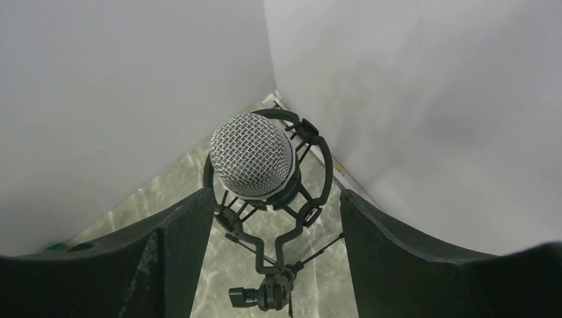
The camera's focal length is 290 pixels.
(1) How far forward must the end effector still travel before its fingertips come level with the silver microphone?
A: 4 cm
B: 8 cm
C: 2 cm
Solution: C
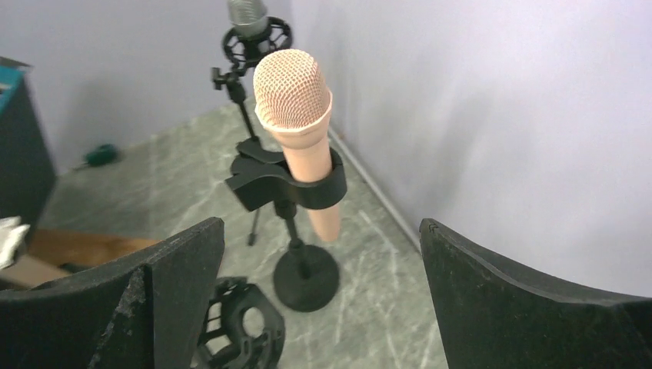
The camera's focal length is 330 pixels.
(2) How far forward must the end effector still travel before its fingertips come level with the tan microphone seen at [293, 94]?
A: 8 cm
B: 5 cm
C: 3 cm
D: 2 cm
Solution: A
